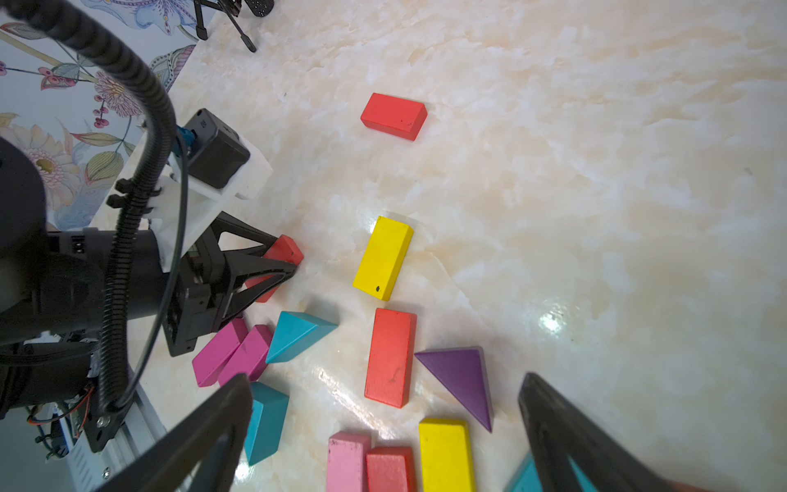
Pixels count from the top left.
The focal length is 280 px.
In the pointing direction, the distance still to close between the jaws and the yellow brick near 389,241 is 13.8 centimeters.
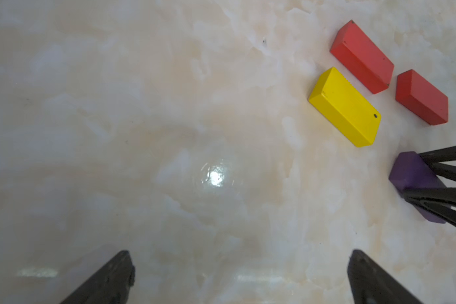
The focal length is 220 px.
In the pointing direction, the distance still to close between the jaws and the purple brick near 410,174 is 9.1 centimeters.
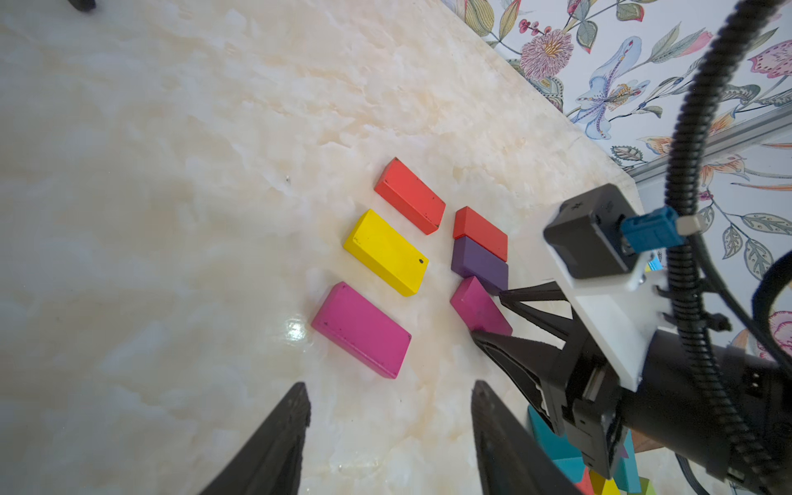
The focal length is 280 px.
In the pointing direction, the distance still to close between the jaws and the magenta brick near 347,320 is 6.4 centimeters.
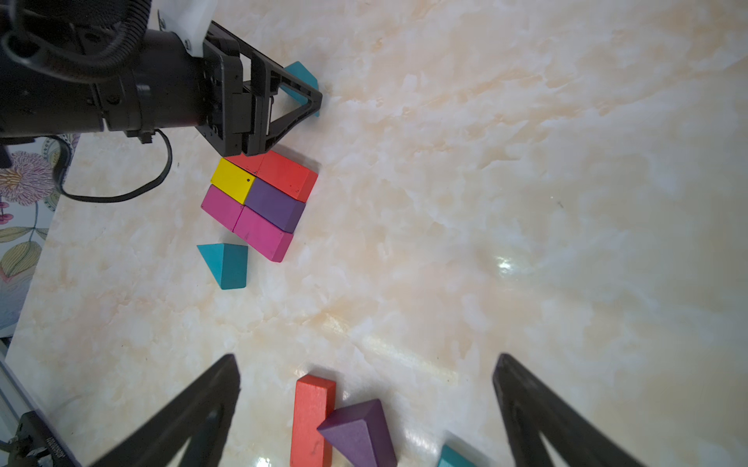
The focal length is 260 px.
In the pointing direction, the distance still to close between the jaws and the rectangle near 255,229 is 16.4 centimeters.
